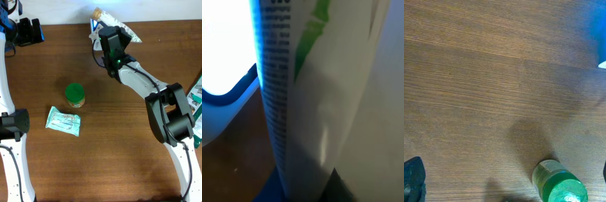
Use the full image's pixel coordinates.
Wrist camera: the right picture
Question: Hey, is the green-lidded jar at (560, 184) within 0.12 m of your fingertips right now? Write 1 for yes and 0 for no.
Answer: 0

